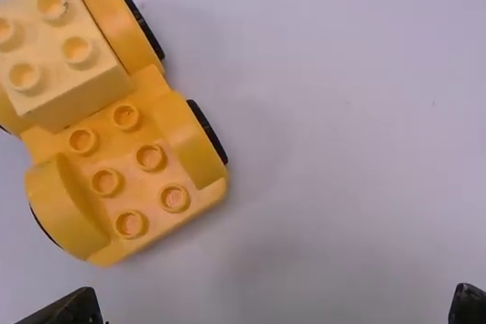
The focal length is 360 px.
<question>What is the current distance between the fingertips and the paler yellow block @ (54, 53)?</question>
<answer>97 mm.</answer>
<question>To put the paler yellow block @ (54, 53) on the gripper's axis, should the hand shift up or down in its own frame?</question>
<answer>Up.</answer>
